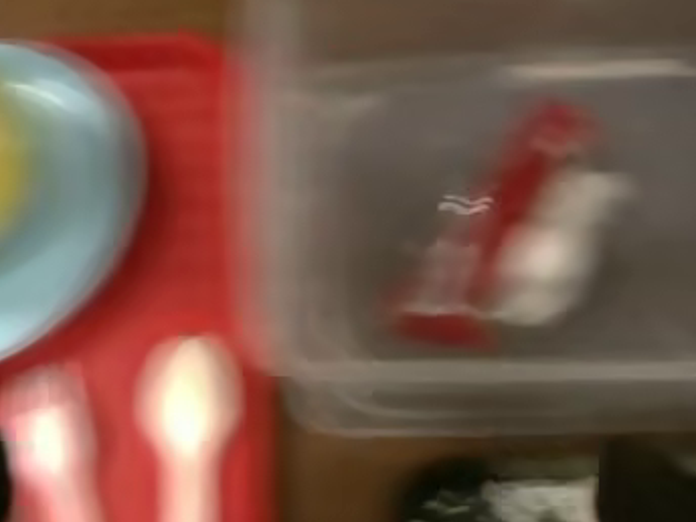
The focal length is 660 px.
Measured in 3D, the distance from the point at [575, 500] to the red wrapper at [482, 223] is 0.118 m.
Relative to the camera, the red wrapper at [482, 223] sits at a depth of 0.282 m.
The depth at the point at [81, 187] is 0.321 m.
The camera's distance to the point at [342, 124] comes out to 0.341 m.
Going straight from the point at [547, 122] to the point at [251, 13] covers 0.182 m.
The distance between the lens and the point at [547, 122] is 0.304 m.
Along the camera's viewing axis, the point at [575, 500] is 0.277 m out.
